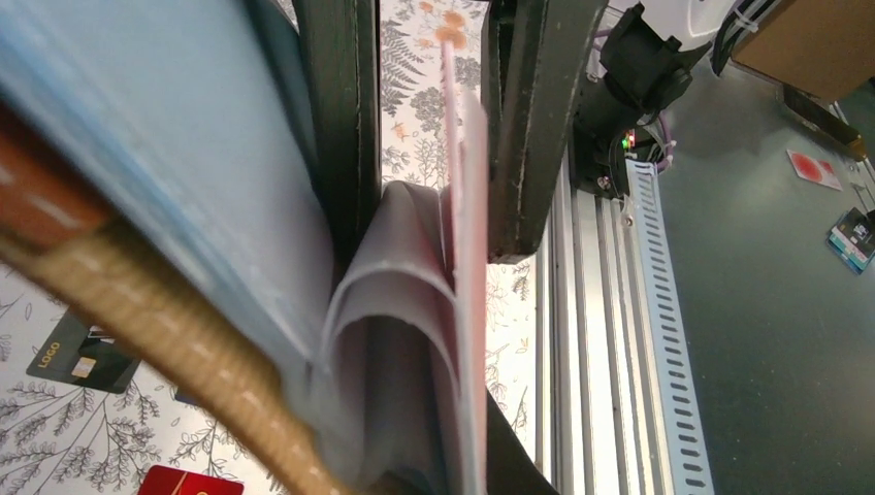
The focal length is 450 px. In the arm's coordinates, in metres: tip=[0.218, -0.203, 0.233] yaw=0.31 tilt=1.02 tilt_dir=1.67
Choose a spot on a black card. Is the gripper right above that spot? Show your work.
Black card: pixel (80, 360)
Where the gripper would land: (338, 479)
Error right in the picture ≈ -0.162 m
Error up in the picture ≈ 0.061 m
Picture right, in the arm's axes = (cos(yaw), sin(yaw)) = (cos(0.31), sin(0.31)) = (0.952, 0.305)
Picture up, in the arm's axes = (-sin(yaw), cos(yaw)) = (-0.305, 0.952)
Move = error right × picture right + error up × picture up = -0.162 × (0.952, 0.305) + 0.061 × (-0.305, 0.952) = (-0.173, 0.009) m
Goal = tip + move = (0.218, -0.203) + (-0.173, 0.009) = (0.045, -0.194) m
Distance to move = √((-0.173)² + 0.009²) = 0.173 m
Lined up (within 0.02 m)? 0.173 ≥ 0.02, so no
